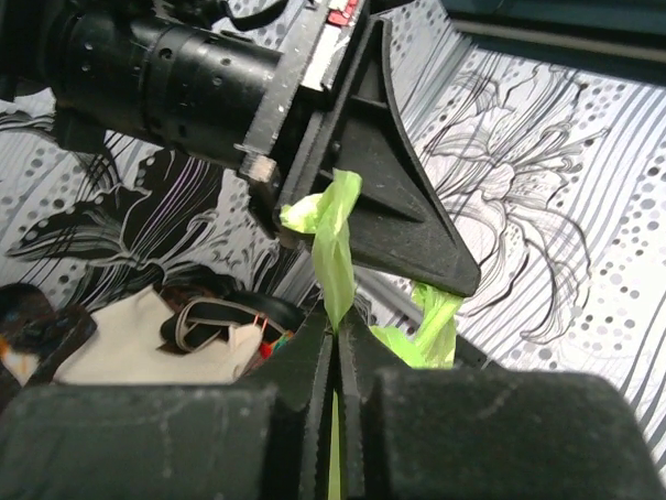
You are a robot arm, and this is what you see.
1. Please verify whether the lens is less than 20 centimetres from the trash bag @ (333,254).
Yes
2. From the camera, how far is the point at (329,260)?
Approximately 13 centimetres
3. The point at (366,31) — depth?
Approximately 17 centimetres
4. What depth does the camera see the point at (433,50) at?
Approximately 91 centimetres
